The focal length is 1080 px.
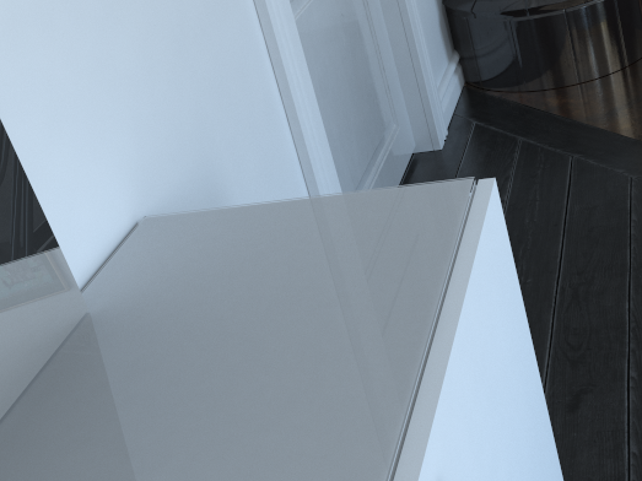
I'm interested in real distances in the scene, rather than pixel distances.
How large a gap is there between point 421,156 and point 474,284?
2119mm

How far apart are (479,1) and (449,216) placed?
720 cm

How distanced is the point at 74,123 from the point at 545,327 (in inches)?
50.5

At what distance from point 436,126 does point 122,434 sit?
727 cm

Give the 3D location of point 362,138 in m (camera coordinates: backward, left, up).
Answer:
(-2.94, -0.11, 0.27)

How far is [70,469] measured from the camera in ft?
32.5

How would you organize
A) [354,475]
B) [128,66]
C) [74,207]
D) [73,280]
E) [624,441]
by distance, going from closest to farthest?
[73,280]
[74,207]
[128,66]
[624,441]
[354,475]

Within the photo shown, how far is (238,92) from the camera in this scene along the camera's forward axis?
6.85 feet

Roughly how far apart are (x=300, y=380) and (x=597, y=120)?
23.7 ft

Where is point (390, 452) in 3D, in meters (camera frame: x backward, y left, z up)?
(-9.85, -0.62, -1.79)

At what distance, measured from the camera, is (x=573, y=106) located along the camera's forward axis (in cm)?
344

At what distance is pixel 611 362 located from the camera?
2.29m

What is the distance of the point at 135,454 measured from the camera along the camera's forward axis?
10.00 m

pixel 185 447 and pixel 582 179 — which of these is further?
pixel 185 447

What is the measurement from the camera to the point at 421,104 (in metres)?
3.36

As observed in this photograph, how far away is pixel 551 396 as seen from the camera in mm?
2249

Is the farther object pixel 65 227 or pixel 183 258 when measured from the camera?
pixel 183 258

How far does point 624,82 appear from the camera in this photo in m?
3.49

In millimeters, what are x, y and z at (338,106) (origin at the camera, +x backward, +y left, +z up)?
(-2778, -41, 341)

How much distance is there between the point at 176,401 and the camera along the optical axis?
10.2m

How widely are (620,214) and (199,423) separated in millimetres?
7751

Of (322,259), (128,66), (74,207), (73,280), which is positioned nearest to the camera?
(73,280)

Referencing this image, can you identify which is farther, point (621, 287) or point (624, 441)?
point (621, 287)
